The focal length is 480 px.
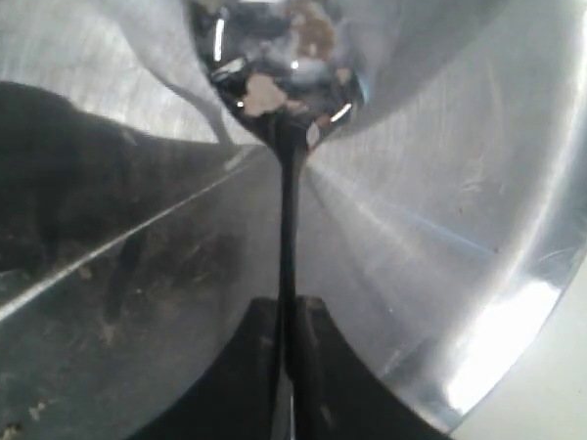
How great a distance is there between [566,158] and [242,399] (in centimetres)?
14.9

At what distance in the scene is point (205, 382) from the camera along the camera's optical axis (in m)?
0.08

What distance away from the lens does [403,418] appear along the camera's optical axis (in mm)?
70

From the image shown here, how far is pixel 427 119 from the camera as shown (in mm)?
150

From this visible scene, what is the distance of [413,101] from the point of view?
5.69 inches

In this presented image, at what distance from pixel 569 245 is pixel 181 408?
0.17 m

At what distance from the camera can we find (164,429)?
0.07 m

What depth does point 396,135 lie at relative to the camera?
5.82 inches

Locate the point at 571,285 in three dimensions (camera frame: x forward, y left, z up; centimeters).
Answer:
(22.1, -12.5, -2.9)

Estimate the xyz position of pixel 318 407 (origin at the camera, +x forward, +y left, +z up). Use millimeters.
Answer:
(74, -4, -28)

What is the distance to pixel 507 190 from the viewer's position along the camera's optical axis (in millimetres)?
173

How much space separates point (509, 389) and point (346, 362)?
17.3 centimetres

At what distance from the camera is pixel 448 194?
0.540 feet

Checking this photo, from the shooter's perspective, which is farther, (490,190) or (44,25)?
(490,190)

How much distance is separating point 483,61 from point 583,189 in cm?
6.6

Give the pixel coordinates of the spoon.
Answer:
(280, 96)

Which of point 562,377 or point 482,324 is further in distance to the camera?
point 562,377

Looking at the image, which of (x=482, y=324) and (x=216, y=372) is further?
(x=482, y=324)
